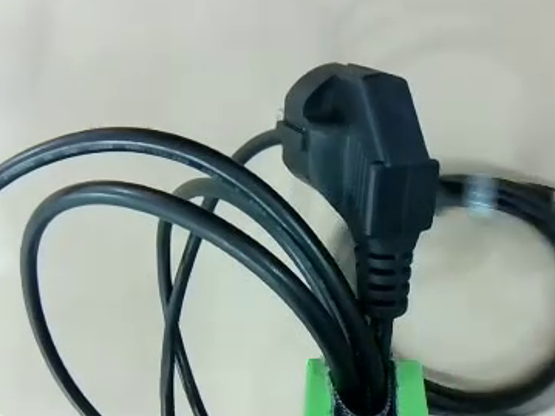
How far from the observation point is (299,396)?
13.88 inches

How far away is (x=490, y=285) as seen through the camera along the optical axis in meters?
0.296

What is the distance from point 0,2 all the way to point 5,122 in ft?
0.353

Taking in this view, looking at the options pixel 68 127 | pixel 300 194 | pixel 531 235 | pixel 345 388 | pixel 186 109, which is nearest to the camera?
pixel 345 388

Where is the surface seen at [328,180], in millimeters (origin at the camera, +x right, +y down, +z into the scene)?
(12, -7, 136)

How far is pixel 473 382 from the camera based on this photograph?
304 millimetres

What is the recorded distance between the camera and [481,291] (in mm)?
298

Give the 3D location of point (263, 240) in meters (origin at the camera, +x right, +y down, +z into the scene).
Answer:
(-0.009, 0.020, 0.345)

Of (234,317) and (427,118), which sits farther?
(234,317)

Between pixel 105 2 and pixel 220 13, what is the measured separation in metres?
0.099

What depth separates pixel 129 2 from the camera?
14.66 inches

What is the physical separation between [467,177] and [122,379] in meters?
0.297

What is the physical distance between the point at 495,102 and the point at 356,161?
195mm

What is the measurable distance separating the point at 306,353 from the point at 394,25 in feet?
0.678

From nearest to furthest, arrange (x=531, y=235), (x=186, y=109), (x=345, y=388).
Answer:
1. (x=345, y=388)
2. (x=531, y=235)
3. (x=186, y=109)

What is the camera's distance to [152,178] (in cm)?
37.7

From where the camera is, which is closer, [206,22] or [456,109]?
[456,109]

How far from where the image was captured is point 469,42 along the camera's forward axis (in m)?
0.287

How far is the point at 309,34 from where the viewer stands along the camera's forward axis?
323 millimetres

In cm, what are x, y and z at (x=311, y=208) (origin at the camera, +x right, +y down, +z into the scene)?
(2.0, 0.0, 33.3)

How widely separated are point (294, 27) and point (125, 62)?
0.127m

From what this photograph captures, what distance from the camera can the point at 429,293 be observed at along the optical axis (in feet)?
1.019

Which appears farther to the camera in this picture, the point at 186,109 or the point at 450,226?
the point at 186,109
